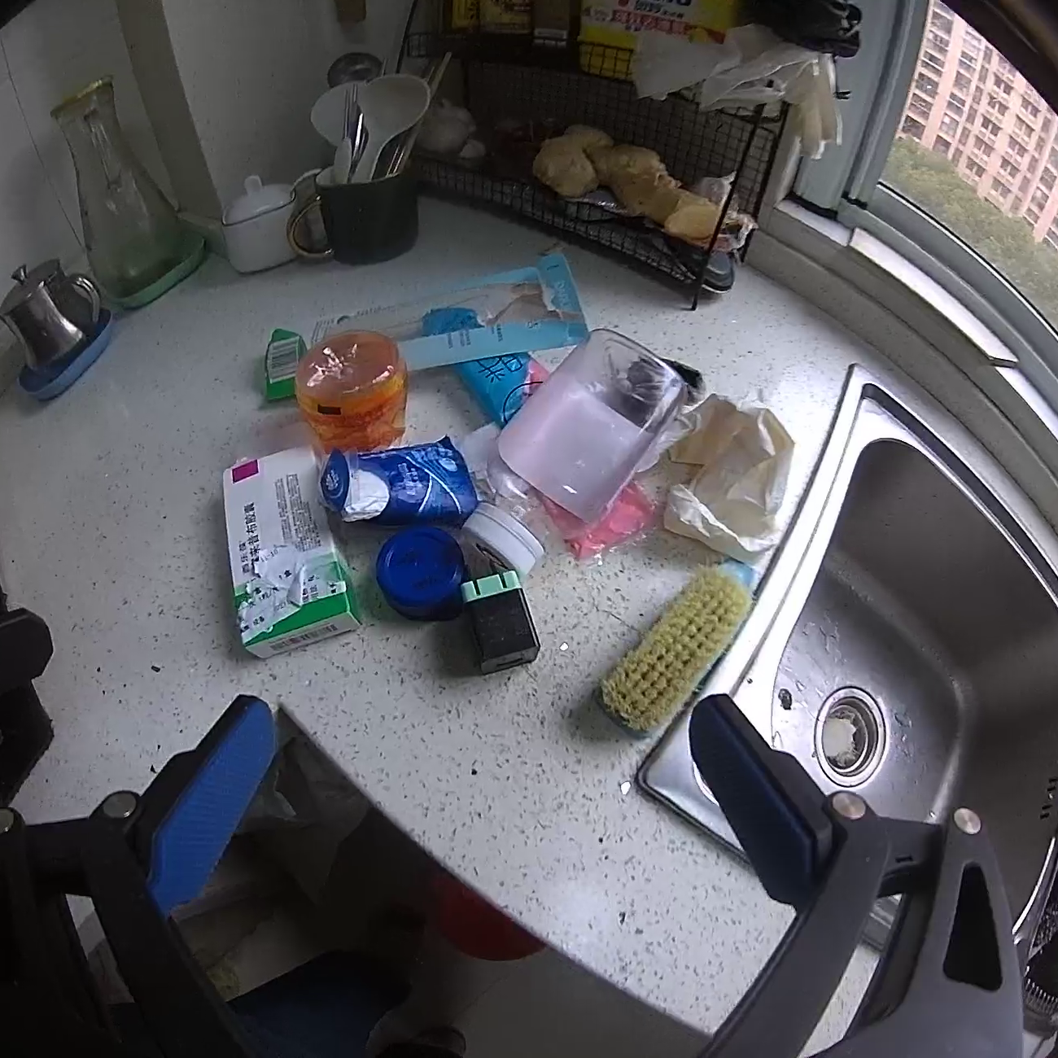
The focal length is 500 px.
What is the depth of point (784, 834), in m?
0.064
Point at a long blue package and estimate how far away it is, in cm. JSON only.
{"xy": [478, 322], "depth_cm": 29.1}
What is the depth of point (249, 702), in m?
0.096
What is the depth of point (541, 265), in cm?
27.6
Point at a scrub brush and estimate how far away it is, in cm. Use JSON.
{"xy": [673, 642], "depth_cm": 20.6}
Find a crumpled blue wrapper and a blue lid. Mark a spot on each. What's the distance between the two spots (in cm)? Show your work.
Crumpled blue wrapper: at (400, 480), depth ≈ 23.4 cm
Blue lid: at (419, 570), depth ≈ 23.1 cm
Gap across the image ≈ 4.4 cm
Depth gap = 23.4 − 23.1 = 0.3 cm
Total distance = √(gap across the image² + depth gap²) = √(4.4² + 0.3²) = 4.4 cm
